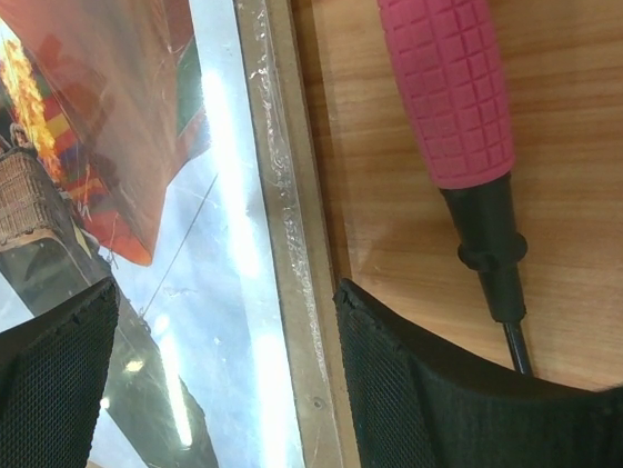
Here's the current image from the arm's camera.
### Say the depth of point (234, 299). [centimeters] Digits only.
18.3

### Say the depth of the pink-handled screwdriver at (445, 72). [centimeters] Digits only.
10.2

### Say the depth of point (603, 300). [centimeters] Digits only.
13.1

### Say the depth of point (178, 15). [centimeters] Digits only.
14.3

### Say the depth of point (147, 248). [centimeters] Digits only.
19.3

### Say the depth of point (215, 55). [centimeters] Digits only.
14.1

### Give the depth of point (277, 60) relative to the camera. [centimeters] Digits only.
13.4

